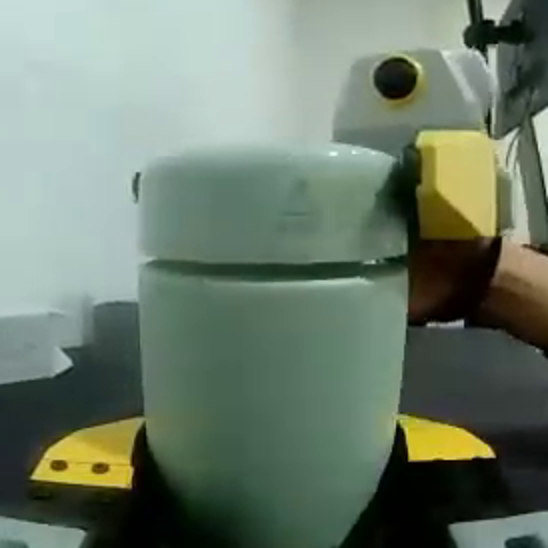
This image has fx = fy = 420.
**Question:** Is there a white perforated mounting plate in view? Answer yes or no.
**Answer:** no

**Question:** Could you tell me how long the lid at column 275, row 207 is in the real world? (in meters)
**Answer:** 0.049 metres

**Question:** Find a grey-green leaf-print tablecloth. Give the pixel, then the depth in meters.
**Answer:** can't see any grey-green leaf-print tablecloth

